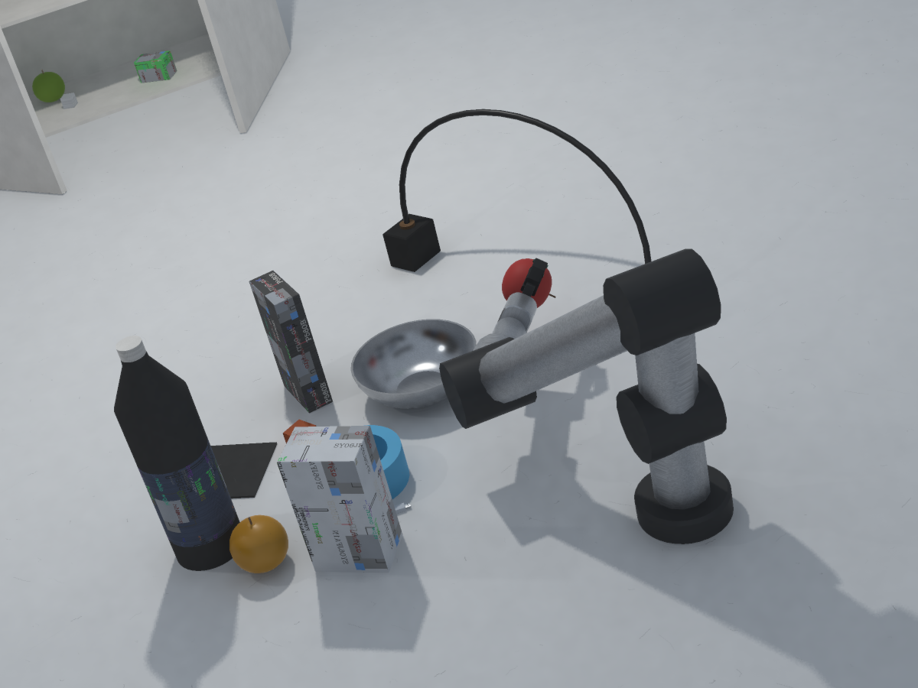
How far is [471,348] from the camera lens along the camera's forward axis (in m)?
1.893

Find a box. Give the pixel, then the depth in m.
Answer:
(340, 498), 1.556 m

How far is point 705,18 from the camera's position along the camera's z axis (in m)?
2.776

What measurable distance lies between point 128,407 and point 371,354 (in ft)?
1.491

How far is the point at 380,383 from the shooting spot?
1.916 meters

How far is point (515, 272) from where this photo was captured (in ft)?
6.155

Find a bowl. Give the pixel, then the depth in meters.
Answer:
(409, 361), 1.947 meters

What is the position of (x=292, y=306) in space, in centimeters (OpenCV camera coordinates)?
(-22.1, -4.9, 182.7)

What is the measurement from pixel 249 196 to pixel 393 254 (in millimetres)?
462

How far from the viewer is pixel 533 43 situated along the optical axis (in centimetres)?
284.8

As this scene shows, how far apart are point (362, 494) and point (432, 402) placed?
0.311 metres

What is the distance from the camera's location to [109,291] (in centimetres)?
232.5

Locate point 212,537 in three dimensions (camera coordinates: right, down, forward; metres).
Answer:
(-0.297, 0.234, 1.659)

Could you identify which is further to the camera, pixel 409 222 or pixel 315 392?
pixel 409 222

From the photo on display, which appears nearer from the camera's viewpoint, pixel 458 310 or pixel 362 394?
pixel 362 394

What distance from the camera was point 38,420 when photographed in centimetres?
203.8

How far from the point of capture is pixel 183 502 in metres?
1.621

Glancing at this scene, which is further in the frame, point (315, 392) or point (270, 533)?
point (315, 392)

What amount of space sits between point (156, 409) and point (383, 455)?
1.102ft
